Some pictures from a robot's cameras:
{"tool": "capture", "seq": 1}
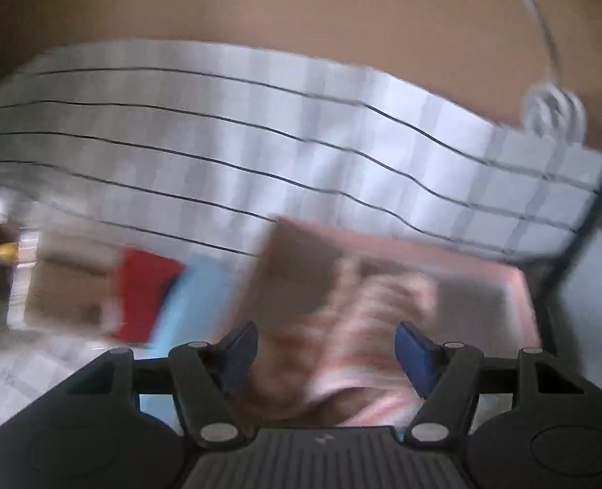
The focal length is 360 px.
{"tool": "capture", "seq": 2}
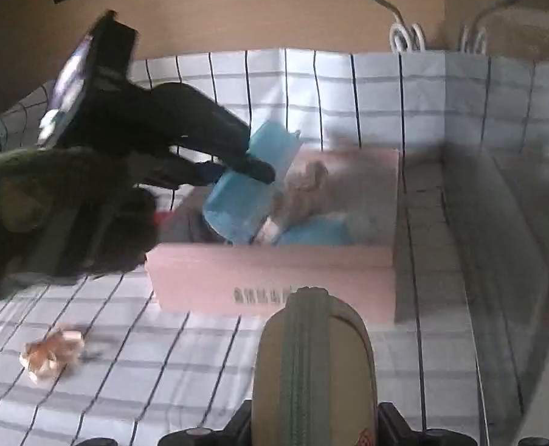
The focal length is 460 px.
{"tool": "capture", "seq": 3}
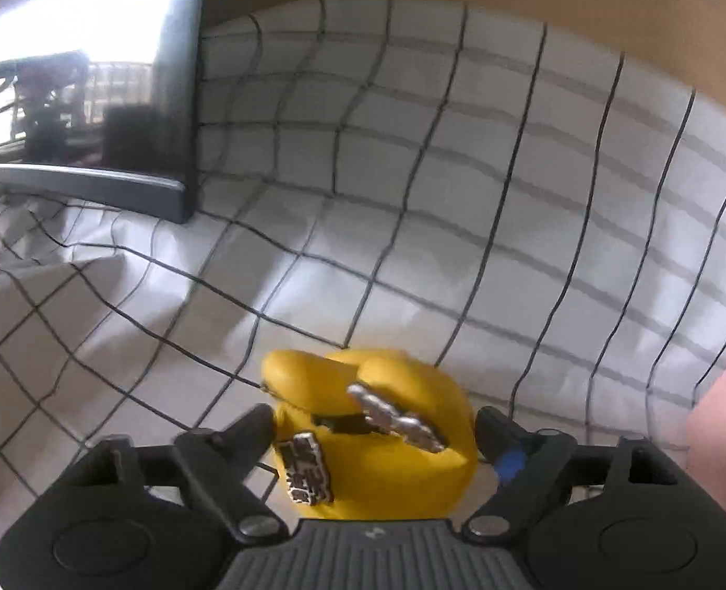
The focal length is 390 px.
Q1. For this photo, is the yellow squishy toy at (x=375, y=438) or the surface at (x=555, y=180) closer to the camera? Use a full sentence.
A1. Comparing how far the yellow squishy toy at (x=375, y=438) and the surface at (x=555, y=180) are from the camera, the nearer is the yellow squishy toy at (x=375, y=438).

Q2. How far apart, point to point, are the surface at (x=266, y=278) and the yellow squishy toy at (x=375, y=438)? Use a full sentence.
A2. The straight-line distance between the surface at (x=266, y=278) and the yellow squishy toy at (x=375, y=438) is 10.9 cm.

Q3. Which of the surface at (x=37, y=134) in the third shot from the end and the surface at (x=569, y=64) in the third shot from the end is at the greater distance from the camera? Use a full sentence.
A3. Seen from the camera, of the surface at (x=37, y=134) in the third shot from the end and the surface at (x=569, y=64) in the third shot from the end the further one is the surface at (x=37, y=134) in the third shot from the end.

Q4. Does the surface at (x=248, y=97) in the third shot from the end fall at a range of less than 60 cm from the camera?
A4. yep

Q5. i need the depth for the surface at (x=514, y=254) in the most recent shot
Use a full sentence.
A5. The range from the camera to the surface at (x=514, y=254) in the most recent shot is 17.5 cm.

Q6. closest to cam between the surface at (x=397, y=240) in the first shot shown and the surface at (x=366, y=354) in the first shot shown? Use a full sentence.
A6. Out of the surface at (x=397, y=240) in the first shot shown and the surface at (x=366, y=354) in the first shot shown, closest to the camera is the surface at (x=366, y=354) in the first shot shown.

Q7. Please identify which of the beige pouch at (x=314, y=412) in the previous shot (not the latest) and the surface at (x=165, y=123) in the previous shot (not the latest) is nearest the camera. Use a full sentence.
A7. For the beige pouch at (x=314, y=412) in the previous shot (not the latest) versus the surface at (x=165, y=123) in the previous shot (not the latest), closer to the camera is the beige pouch at (x=314, y=412) in the previous shot (not the latest).

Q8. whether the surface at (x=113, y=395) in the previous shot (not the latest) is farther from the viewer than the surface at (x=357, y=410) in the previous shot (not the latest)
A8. yep

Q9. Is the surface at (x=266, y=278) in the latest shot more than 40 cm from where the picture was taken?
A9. nope

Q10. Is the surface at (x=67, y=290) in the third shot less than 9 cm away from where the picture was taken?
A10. nope

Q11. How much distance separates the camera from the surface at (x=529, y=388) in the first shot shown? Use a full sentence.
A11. Seen from the camera, the surface at (x=529, y=388) in the first shot shown lies at a depth of 6.6 cm.

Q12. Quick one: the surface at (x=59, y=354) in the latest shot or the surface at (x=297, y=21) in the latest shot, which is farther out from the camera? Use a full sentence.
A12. From the camera's viewpoint, the farther of the surface at (x=297, y=21) in the latest shot and the surface at (x=59, y=354) in the latest shot is the surface at (x=297, y=21) in the latest shot.

